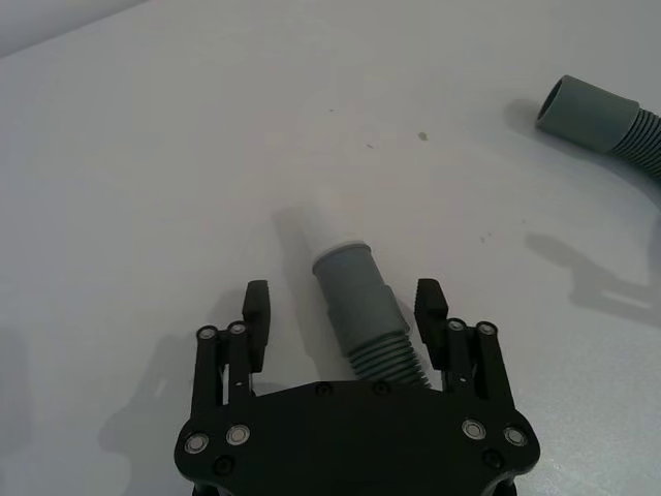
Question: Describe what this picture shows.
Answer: A black two-fingered gripper is held over a pale surface with grey-green ribbed hoses that have smooth tubular ends.

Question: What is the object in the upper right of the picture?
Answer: It is the smooth, open end of a grey-green ribbed hose.

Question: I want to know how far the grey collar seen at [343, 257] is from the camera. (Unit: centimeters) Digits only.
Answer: 15.9

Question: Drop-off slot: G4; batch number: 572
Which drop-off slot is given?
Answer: Slot G4

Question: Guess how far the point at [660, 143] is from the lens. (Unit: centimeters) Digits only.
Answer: 20.4

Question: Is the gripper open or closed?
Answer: The gripper is open.

